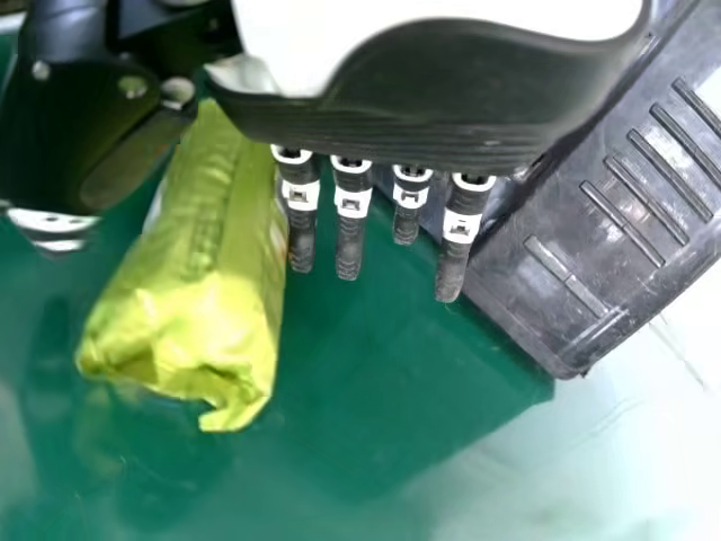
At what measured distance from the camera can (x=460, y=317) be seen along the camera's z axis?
0.243 meters

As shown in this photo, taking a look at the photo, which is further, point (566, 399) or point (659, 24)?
point (566, 399)

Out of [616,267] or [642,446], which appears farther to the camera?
[642,446]

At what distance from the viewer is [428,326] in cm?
22.3

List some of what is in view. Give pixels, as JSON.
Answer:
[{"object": "biscuit packet", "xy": [193, 293]}]

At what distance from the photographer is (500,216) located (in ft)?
0.762

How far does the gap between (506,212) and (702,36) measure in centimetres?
14.5

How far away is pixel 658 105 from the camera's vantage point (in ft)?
0.533

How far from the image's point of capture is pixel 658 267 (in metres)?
0.187

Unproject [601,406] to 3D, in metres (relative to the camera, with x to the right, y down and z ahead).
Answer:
(0.166, 0.120, 0.263)

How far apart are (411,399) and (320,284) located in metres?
0.071

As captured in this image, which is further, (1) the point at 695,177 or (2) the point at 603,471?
(2) the point at 603,471

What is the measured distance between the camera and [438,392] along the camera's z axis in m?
0.197

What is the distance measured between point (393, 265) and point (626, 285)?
0.133 metres

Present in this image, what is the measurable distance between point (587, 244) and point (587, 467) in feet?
0.467

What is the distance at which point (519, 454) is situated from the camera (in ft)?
0.640

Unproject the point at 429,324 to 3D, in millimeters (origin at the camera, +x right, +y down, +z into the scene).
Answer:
(29, 44, 224)

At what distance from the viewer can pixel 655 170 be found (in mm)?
173
